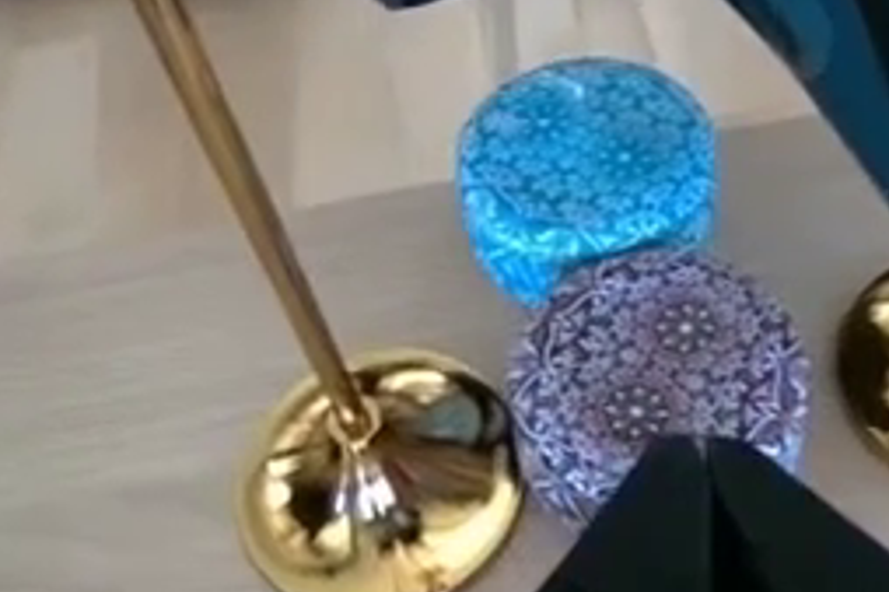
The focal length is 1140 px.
Prompt: If the wrist turned the camera toward the sparkly blue round cup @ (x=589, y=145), would it be turning right or left?
Response: right

Prompt: Which side should I shove the sparkly blue round cup from, left or right, so it slides out of the frame across the closer side edge?
Response: left

